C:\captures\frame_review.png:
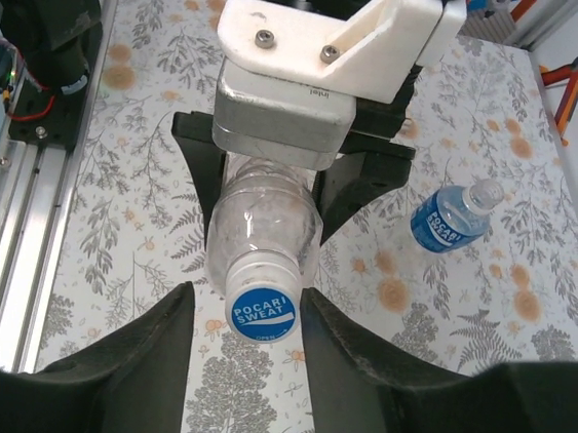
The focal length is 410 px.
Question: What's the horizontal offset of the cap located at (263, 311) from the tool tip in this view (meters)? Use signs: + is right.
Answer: +0.006

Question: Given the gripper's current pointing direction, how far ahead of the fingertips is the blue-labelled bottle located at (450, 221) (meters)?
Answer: 0.192

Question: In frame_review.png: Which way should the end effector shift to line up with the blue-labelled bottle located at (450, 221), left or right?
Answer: right

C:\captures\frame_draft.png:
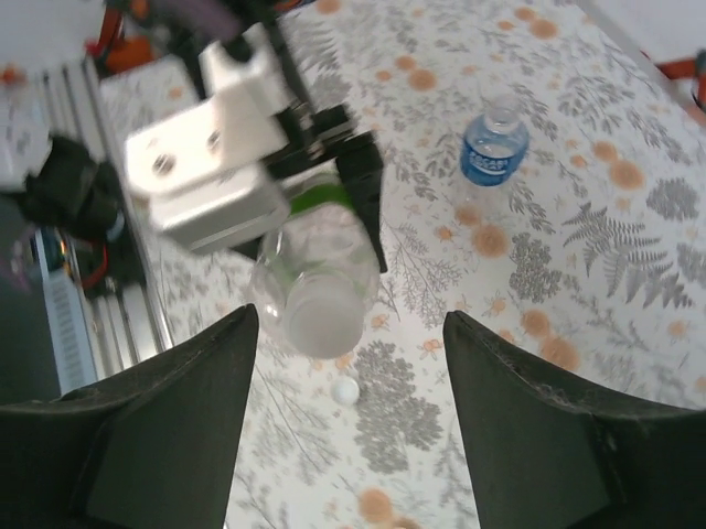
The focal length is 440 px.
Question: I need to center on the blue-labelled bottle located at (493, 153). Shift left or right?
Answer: right

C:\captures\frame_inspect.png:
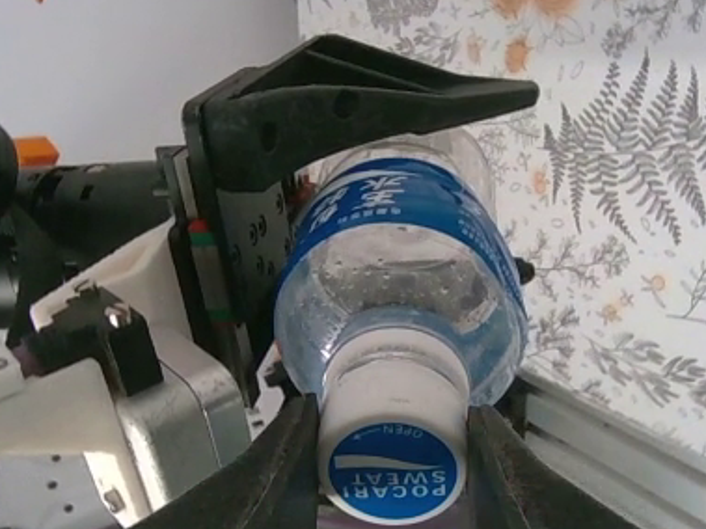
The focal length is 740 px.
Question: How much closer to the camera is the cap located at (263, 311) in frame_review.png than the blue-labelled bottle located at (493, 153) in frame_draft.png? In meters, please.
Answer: 0.261

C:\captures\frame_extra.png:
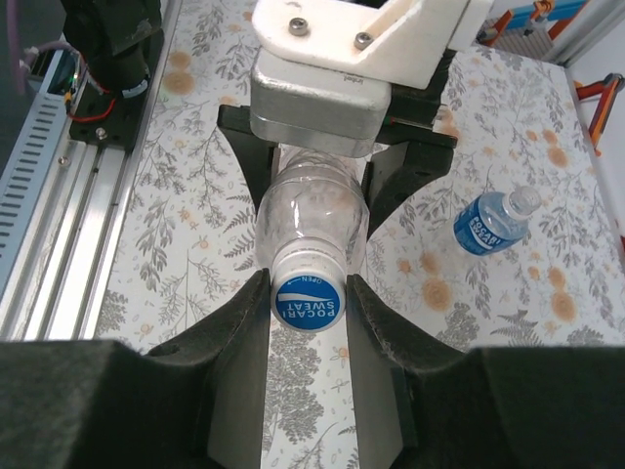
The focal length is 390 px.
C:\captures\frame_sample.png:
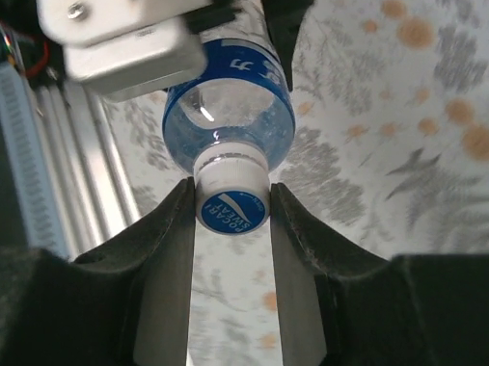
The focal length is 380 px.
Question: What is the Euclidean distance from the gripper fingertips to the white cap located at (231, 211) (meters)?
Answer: 0.014

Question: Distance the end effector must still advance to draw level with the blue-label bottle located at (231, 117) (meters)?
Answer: 0.035

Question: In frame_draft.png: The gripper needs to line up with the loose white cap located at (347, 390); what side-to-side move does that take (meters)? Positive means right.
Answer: -0.007

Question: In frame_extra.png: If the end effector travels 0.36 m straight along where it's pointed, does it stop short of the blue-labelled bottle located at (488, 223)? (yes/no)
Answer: No.

